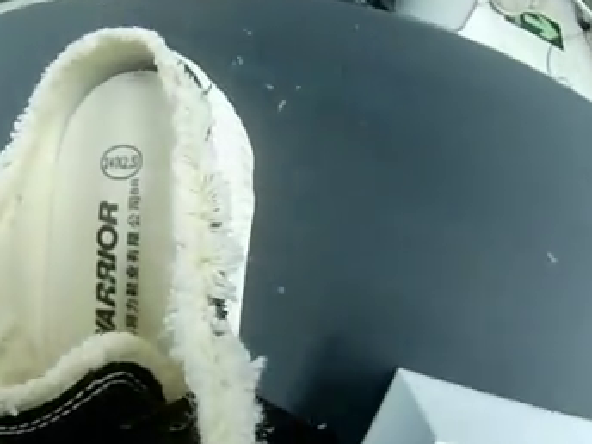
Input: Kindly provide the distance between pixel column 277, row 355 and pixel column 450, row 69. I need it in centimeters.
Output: 34.2
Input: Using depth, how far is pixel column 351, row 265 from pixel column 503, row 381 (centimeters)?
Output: 21.2
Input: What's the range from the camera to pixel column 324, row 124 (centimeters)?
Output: 34.3
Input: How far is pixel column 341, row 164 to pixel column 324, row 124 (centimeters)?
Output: 4.2
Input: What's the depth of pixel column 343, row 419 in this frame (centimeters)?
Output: 32.5
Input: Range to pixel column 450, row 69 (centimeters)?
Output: 33.9
